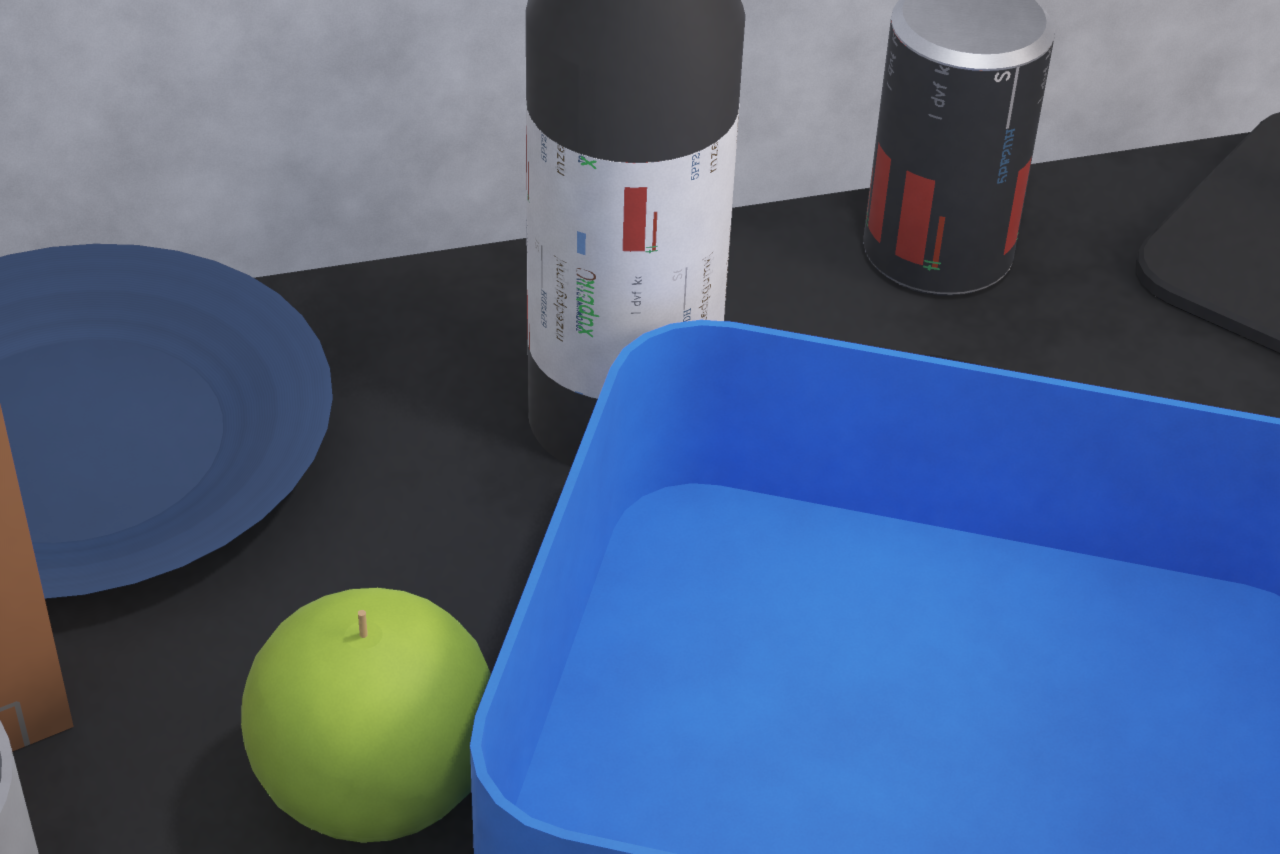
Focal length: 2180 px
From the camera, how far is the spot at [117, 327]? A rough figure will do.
90 cm

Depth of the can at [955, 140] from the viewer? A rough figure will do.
88 cm

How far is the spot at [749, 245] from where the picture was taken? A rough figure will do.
96 cm

